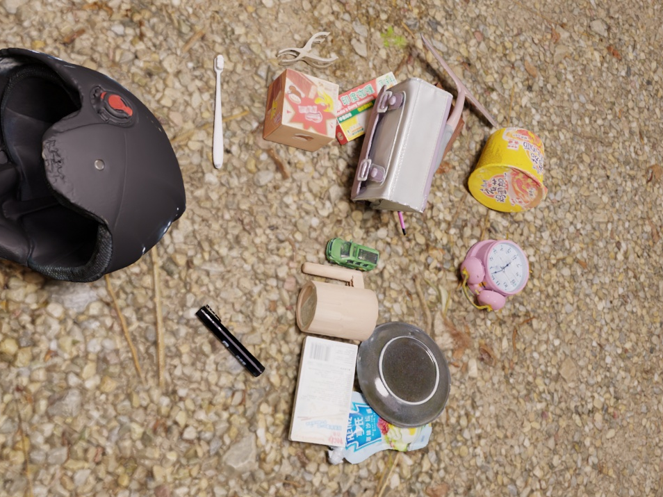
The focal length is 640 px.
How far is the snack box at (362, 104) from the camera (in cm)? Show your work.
Edges: (389, 71), (340, 144)
Physical size ≈ 15.2 cm
Size in the image = √((389 − 340)² + (144 − 71)²) = 88 px
Depth = focal length × physical size / size in the image = 640 × 15.2 / 88 = 110.5 cm
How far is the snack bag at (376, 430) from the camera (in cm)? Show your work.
Edges: (348, 413), (427, 444)
Physical size ≈ 13.6 cm
Size in the image = √((427 − 348)² + (444 − 413)²) = 85 px
Depth = focal length × physical size / size in the image = 640 × 13.6 / 85 = 102.4 cm
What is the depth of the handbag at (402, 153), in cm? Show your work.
Edges: (420, 78), (386, 209)
Physical size ≈ 22.0 cm
Size in the image = √((420 − 386)² + (209 − 78)²) = 135 px
Depth = focal length × physical size / size in the image = 640 × 22.0 / 135 = 104.3 cm
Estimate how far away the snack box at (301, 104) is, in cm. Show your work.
Edges: (300, 72), (300, 149)
Physical size ≈ 12.2 cm
Size in the image = 149 − 72 = 77 px
Depth = focal length × physical size / size in the image = 640 × 12.2 / 77 = 101.4 cm
